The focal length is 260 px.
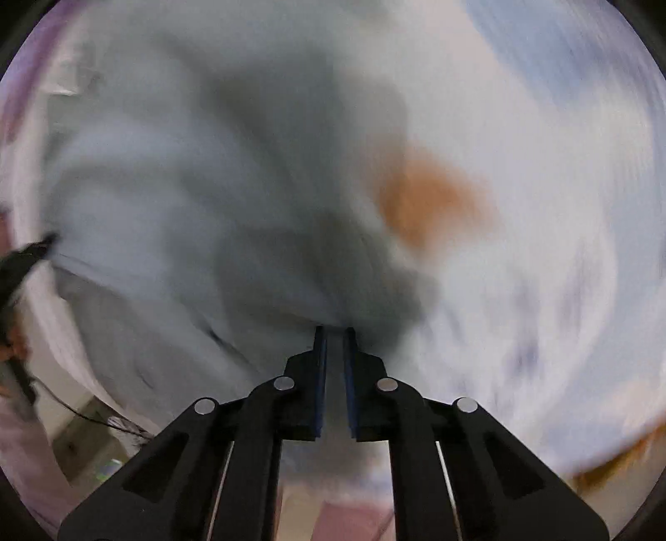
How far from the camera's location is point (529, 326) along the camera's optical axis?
113 mm

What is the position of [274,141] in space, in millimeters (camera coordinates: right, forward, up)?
(-27, 105, 59)

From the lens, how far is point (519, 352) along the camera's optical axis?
4.71 inches

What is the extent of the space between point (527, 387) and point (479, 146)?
158mm

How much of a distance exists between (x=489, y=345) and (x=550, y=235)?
7.0 centimetres

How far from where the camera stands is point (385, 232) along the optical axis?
0.374 feet

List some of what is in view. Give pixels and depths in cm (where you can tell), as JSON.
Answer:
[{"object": "orange blotch", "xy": [433, 204], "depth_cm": 10.5}, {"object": "bedspread", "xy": [540, 249], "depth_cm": 9.8}, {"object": "hoodie", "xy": [187, 187]}]

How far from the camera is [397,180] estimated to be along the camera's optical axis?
10.5cm

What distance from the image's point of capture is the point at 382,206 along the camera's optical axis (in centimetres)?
10.9

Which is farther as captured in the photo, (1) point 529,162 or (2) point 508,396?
(2) point 508,396

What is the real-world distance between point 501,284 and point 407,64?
116mm

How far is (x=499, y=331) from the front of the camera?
119 millimetres

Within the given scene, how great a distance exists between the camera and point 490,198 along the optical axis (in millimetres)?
97

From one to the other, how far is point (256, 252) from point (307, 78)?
0.294 feet

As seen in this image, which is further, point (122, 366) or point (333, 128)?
point (122, 366)

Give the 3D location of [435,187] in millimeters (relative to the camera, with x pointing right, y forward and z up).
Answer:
(45, 103, 37)

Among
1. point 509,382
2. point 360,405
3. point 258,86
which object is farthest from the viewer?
point 509,382

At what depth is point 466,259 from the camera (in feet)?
0.363
